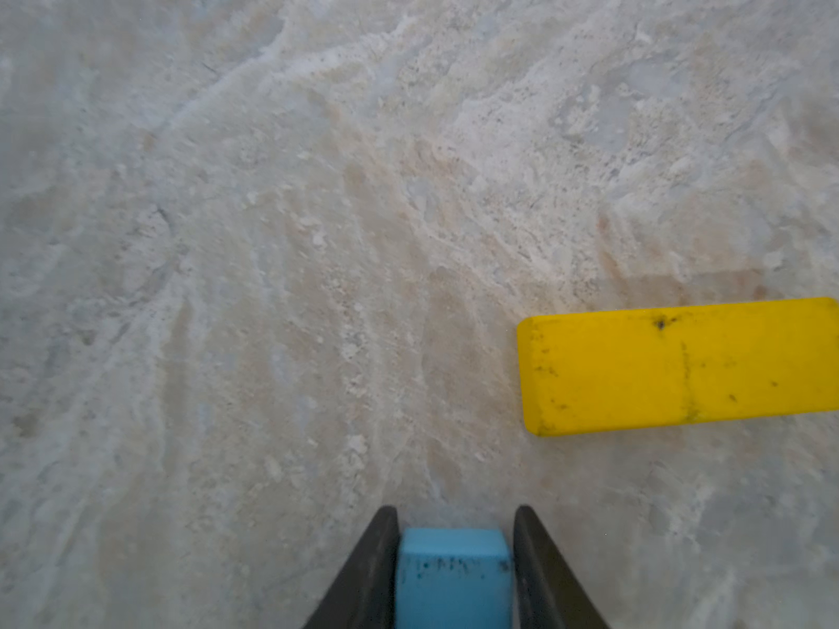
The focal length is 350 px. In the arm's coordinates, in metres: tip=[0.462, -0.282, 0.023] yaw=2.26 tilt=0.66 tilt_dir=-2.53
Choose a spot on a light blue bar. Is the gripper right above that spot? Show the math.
Light blue bar: at (453, 576)
Spot straight below the gripper: (457, 519)
Offset right in the image ≈ -0.002 m
Offset up in the image ≈ -0.007 m
Image right, in the arm's axes = (cos(yaw), sin(yaw)) = (cos(2.26), sin(2.26)) = (-0.636, 0.772)
Image up, in the arm's axes = (-sin(yaw), cos(yaw)) = (-0.772, -0.636)
Move = offset right * image right + offset up * image up = -0.002 * (-0.636, 0.772) + (-0.007) * (-0.772, -0.636) = (0.007, 0.003) m
New position = tip + move = (0.462, -0.282) + (0.007, 0.003) = (0.469, -0.279) m
Distance to move = sqrt(0.007^2 + 0.003^2) = 0.008 m
Lined up (within 0.02 m)? 0.008 < 0.02, so yes
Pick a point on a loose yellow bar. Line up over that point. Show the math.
Loose yellow bar: at (688, 364)
Spot straight below the gripper: (457, 519)
Offset right in the image ≈ 0.061 m
Offset up in the image ≈ 0.038 m
Image right, in the arm's axes = (cos(yaw), sin(yaw)) = (cos(2.26), sin(2.26)) = (-0.636, 0.772)
Image up, in the arm's axes = (-sin(yaw), cos(yaw)) = (-0.772, -0.636)
Move = offset right * image right + offset up * image up = 0.061 * (-0.636, 0.772) + 0.038 * (-0.772, -0.636) = (-0.068, 0.023) m
New position = tip + move = (0.462, -0.282) + (-0.068, 0.023) = (0.394, -0.259) m
Distance to move = sqrt((-0.068)^2 + 0.023^2) = 0.072 m
Lined up before moving (within 0.02 m)? 0.072 >= 0.02, so no
